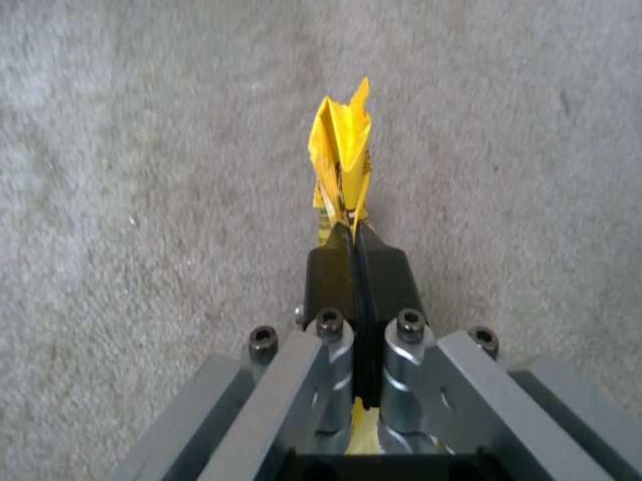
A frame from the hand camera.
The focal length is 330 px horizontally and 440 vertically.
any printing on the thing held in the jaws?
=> Yes, there are some dark markings on its lower part, near the fingertips.
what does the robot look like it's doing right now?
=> It seems to be picking up a piece of crumpled packaging with its gripper.
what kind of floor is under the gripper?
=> Greyish carpet
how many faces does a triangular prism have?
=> Five
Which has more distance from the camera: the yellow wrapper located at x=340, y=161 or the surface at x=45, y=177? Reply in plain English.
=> The surface at x=45, y=177 is further away.
